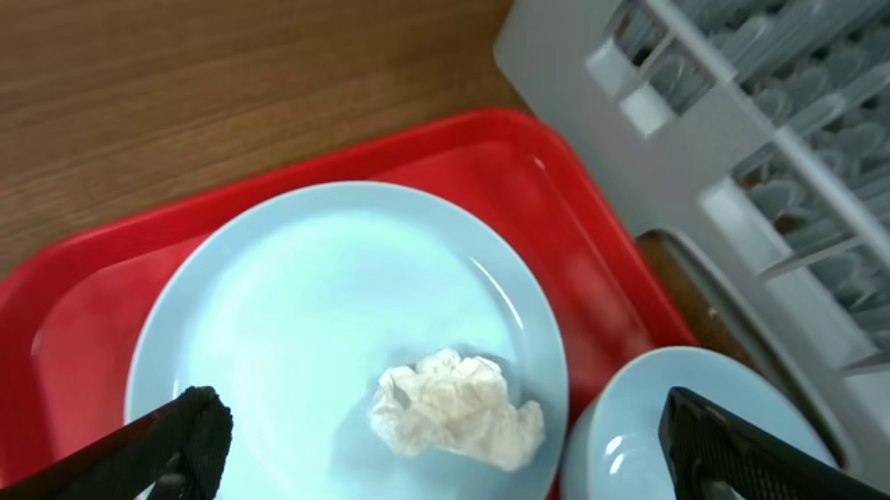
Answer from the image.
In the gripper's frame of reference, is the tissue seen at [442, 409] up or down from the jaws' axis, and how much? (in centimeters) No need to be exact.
Go 8 centimeters down.
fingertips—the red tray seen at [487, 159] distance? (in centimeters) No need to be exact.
Close to 20 centimeters.
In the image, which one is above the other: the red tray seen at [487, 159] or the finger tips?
The red tray seen at [487, 159] appears above the finger tips in the image.
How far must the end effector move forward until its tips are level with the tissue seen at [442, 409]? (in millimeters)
About 82 millimeters, forward only.
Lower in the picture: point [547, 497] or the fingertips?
In the picture, point [547, 497] appears lower than the fingertips.
